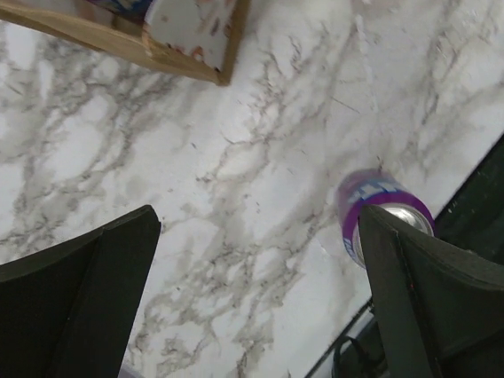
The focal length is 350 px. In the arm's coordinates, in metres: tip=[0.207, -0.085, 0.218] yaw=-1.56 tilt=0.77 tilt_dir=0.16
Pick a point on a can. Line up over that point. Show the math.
Can: at (366, 186)
Where the gripper would land: (293, 165)
Offset right in the image: about 0.062 m
Offset up in the image: about -0.008 m
Image right, in the arm's axes = (cos(yaw), sin(yaw)) = (cos(-1.56), sin(-1.56)) = (0.011, -1.000)
Image up, in the arm's axes = (-sin(yaw), cos(yaw)) = (1.000, 0.011)
Move = offset right * image right + offset up * image up = 0.062 * (0.011, -1.000) + (-0.008) * (1.000, 0.011) = (-0.007, -0.062) m
Goal = tip + move = (0.207, -0.085) + (-0.007, -0.062) = (0.200, -0.147) m
Distance to move = sqrt((-0.007)^2 + (-0.062)^2) = 0.062 m
Lined up before the move (within 0.02 m)? 0.062 >= 0.02, so no
